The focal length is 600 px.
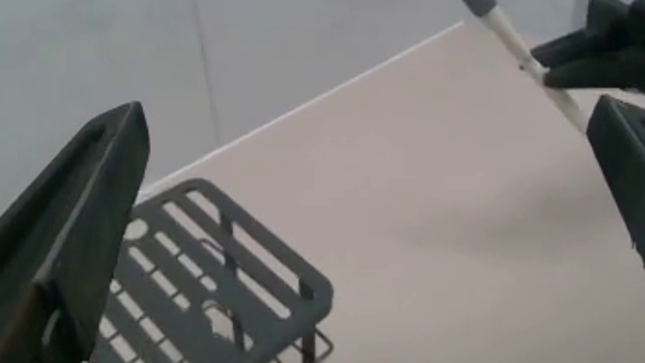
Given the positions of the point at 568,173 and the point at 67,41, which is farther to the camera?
the point at 568,173

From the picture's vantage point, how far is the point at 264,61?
0.83m

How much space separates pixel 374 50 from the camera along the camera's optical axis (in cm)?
102.5

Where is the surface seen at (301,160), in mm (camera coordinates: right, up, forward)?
(-29, 29, 815)

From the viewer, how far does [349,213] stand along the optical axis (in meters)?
0.72

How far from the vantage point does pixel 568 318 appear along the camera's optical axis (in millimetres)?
564

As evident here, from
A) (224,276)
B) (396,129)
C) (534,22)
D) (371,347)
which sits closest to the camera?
(224,276)

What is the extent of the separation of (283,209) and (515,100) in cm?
44.3

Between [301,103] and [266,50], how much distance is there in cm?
12.6

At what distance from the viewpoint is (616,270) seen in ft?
2.01

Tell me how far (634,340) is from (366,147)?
0.41m

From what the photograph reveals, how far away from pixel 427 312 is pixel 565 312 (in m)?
0.13

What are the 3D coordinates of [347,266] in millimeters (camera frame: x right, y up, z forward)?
(26, -90, 639)

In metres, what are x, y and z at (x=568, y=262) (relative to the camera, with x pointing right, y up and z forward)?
(0.258, -0.085, 0.628)

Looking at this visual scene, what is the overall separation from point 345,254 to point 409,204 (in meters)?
0.12

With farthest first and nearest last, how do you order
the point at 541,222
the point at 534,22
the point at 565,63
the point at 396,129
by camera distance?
the point at 534,22
the point at 396,129
the point at 541,222
the point at 565,63

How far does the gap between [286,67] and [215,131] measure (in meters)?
0.15

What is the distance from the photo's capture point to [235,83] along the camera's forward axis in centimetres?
80.8

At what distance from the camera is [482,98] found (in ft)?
3.12

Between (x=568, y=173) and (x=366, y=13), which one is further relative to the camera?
(x=366, y=13)

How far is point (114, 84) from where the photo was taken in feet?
2.21

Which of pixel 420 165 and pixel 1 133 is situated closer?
pixel 1 133

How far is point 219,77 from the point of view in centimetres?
78.3
